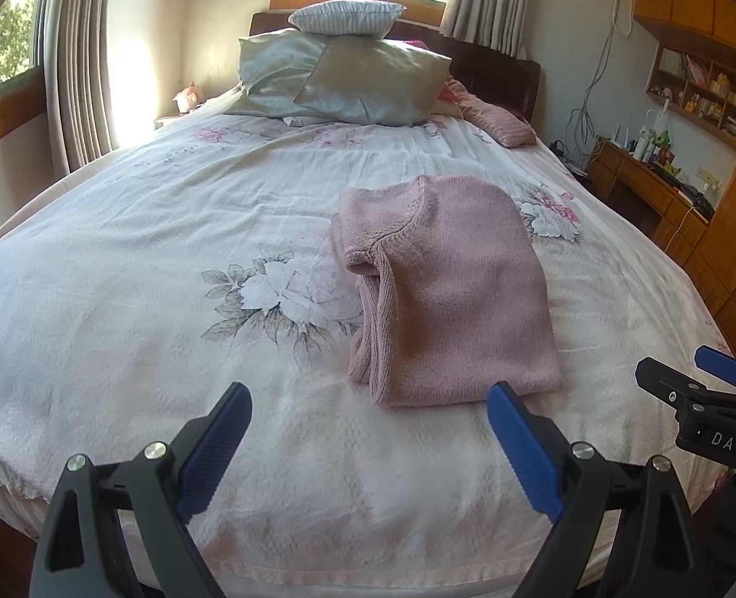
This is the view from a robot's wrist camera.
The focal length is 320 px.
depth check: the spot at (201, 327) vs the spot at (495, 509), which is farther The spot at (201, 327).
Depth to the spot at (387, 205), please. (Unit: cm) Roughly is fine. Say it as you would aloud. Thirty-five centimetres.
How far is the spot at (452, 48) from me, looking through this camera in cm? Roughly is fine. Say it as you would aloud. One hundred thirty-nine centimetres.
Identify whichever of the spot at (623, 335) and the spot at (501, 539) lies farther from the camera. The spot at (623, 335).
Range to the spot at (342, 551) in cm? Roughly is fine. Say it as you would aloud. Seventeen centimetres.
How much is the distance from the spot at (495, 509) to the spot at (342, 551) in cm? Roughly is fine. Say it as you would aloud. Twelve centimetres.
